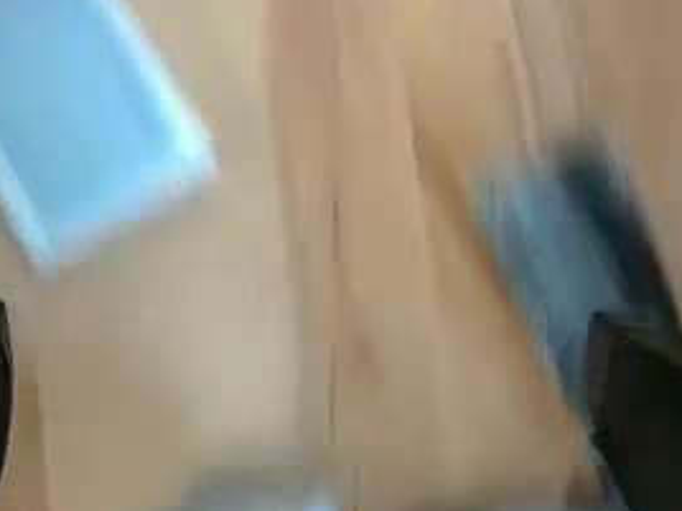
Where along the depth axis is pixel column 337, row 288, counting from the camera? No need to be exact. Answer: 0.28 m
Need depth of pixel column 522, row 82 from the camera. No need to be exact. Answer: 0.31 m
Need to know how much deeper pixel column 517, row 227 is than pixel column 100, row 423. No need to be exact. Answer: 0.06 m
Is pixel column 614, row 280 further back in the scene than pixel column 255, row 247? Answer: Yes
